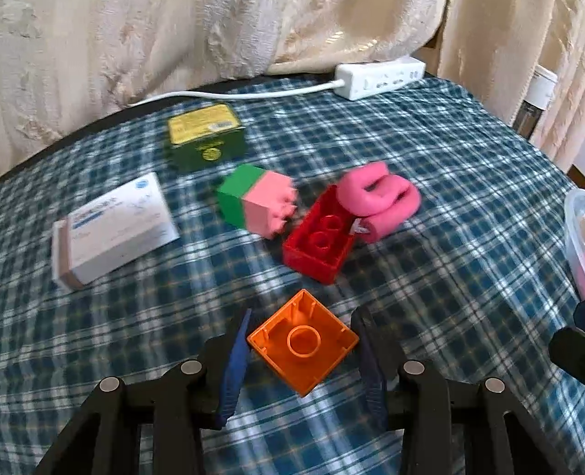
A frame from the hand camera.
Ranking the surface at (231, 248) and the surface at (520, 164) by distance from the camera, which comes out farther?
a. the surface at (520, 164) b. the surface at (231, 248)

a

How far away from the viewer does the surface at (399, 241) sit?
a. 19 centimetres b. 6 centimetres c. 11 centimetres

a

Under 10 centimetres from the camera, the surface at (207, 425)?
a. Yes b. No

a

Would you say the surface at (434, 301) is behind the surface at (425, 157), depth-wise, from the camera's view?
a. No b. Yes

a

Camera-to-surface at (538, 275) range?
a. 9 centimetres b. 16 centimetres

b

